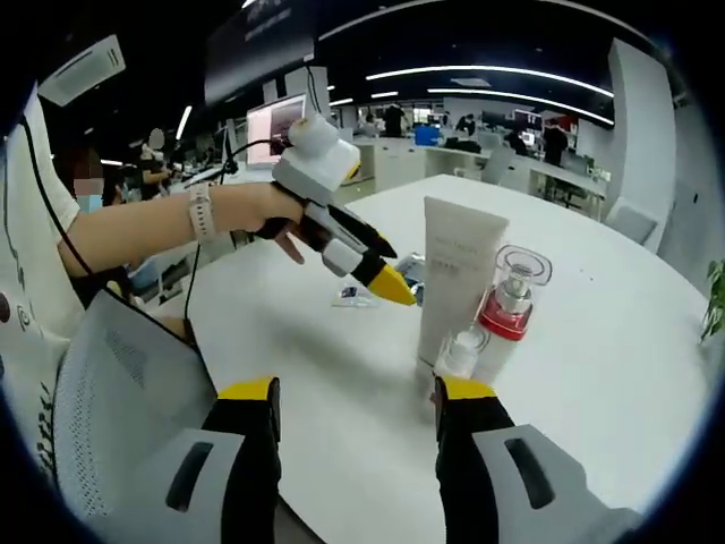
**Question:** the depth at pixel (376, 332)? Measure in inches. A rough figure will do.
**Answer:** 12 inches

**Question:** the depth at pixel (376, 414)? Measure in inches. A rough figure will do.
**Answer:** 8 inches

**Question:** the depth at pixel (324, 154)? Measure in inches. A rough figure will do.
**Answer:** 8 inches

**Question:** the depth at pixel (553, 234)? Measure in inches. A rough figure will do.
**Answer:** 20 inches

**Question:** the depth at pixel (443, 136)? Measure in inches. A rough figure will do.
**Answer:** 91 inches

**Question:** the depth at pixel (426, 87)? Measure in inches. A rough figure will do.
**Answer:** 152 inches

